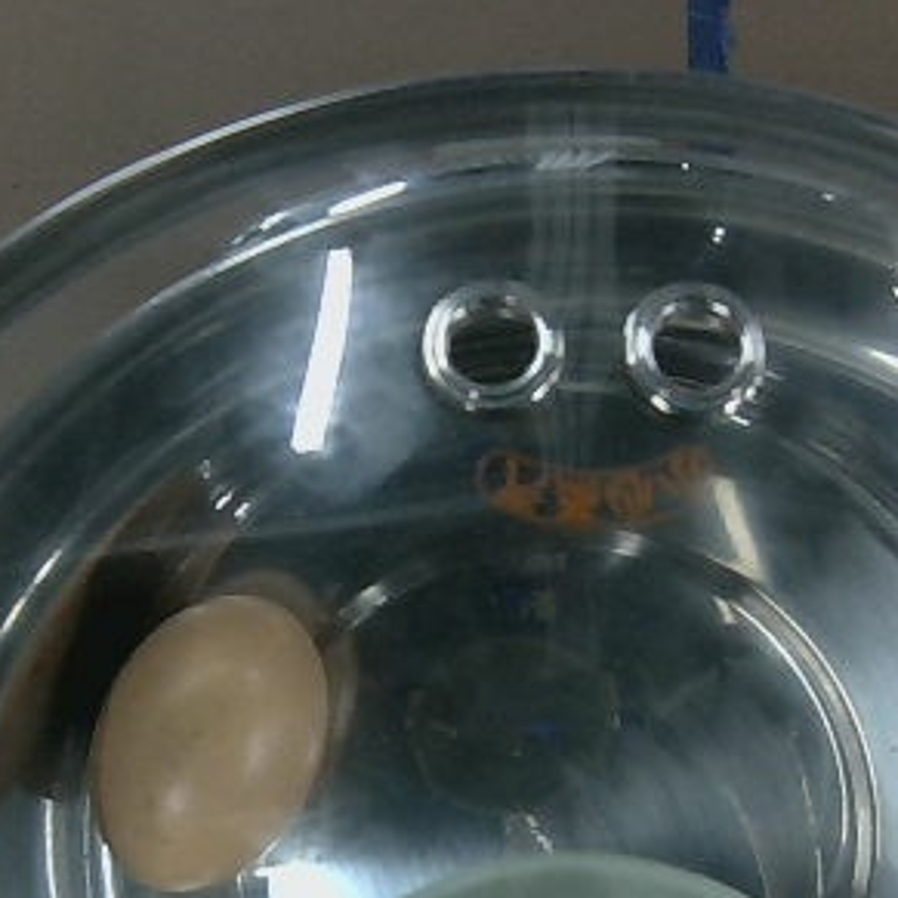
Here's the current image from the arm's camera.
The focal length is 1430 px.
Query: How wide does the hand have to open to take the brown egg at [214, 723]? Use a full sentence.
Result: The physical width of the brown egg at [214, 723] comes out to 4.3 cm.
